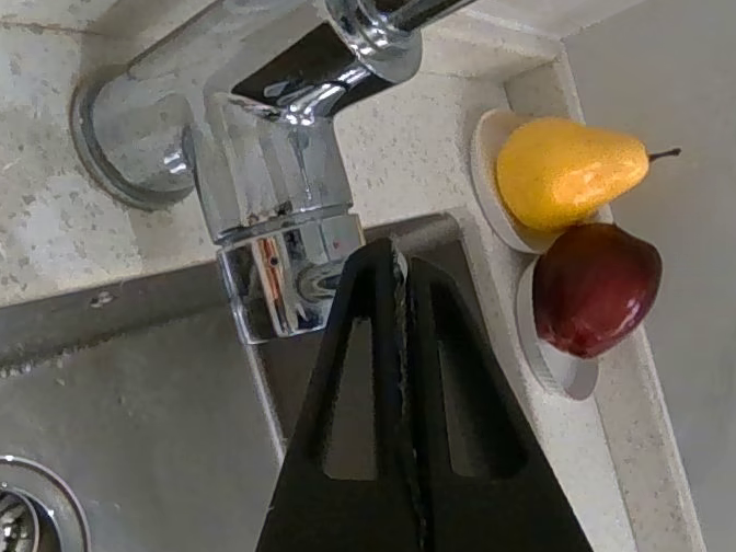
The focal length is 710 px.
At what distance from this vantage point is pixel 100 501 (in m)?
0.459

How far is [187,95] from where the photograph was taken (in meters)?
0.228

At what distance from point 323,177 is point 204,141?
40mm

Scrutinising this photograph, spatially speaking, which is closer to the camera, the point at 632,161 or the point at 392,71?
the point at 392,71

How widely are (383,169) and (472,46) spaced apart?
0.124 m

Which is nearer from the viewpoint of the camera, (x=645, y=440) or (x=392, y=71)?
(x=392, y=71)

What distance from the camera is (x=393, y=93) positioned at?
1.450 feet

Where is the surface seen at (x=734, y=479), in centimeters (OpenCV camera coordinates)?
(27.4, 15.2, 54.3)

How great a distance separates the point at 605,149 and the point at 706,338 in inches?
6.55

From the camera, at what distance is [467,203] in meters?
0.491

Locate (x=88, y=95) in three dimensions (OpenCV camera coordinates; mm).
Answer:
(-97, -63, 244)

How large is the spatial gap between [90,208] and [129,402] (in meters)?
0.290

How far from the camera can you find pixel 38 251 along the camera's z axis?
0.219 meters

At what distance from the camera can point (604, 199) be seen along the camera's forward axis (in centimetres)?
50.4

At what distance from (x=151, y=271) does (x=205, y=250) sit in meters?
0.027

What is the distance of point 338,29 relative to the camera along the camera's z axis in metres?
0.203

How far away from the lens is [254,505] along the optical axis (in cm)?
56.4

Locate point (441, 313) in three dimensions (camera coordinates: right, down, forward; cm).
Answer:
(1.1, 0.6, 11.0)

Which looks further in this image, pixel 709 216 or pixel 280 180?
pixel 709 216

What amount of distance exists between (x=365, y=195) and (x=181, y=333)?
23.0 cm

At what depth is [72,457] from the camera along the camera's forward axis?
17.75 inches
